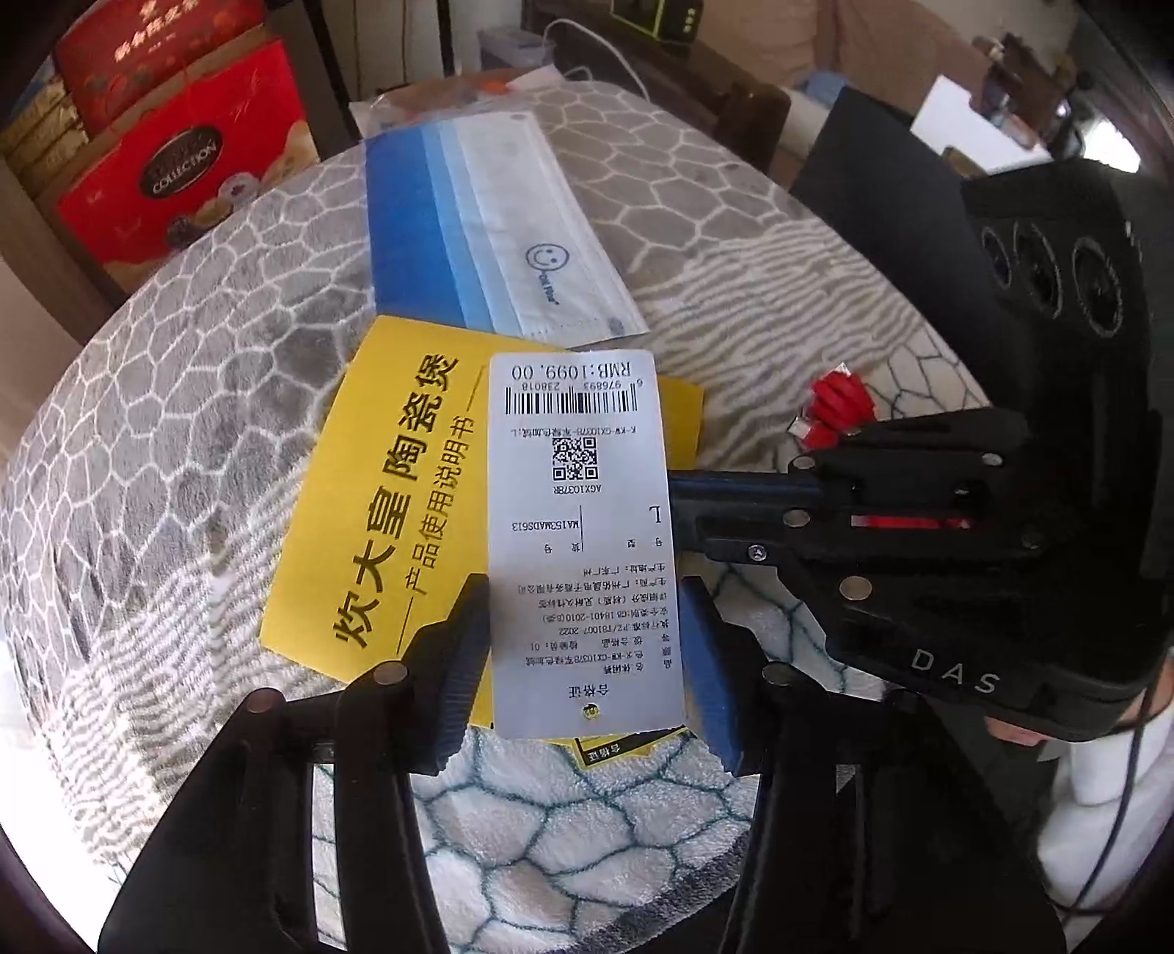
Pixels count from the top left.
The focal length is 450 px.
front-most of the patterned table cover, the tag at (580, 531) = the tag
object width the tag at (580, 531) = 0.05 metres
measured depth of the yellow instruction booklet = 0.13 metres
